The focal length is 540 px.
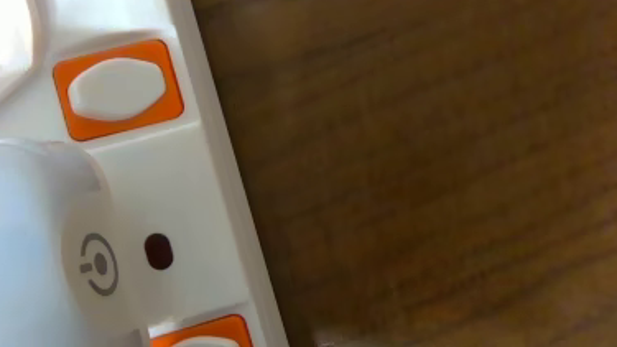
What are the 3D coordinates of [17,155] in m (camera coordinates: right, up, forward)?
(-0.041, 0.003, 0.074)

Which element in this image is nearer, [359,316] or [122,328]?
[122,328]

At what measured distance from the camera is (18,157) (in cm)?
7.3

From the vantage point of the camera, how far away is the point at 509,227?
0.367 feet

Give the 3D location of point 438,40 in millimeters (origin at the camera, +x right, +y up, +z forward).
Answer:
(27, 28, 115)

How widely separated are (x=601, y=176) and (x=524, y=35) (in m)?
0.033

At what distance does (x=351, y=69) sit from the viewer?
0.117m

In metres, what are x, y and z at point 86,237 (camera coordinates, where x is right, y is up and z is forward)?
(-0.032, -0.009, 0.075)

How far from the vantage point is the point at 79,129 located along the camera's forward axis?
3.86 inches

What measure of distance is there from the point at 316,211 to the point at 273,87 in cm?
2.9

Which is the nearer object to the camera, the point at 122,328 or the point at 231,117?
the point at 122,328

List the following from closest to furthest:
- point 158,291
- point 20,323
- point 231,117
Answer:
point 20,323, point 158,291, point 231,117

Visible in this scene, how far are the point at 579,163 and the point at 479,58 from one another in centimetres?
2.9

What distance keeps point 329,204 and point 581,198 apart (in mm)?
51

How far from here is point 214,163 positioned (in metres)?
0.102

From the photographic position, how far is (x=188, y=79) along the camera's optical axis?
0.103 meters

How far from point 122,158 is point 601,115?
0.309 feet

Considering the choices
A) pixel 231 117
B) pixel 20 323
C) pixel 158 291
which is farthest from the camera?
pixel 231 117

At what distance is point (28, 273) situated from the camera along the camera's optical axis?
6.7 centimetres

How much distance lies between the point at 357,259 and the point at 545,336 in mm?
42

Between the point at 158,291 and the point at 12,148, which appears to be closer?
the point at 12,148

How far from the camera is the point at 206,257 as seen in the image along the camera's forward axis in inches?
3.89

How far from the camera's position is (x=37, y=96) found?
0.323ft
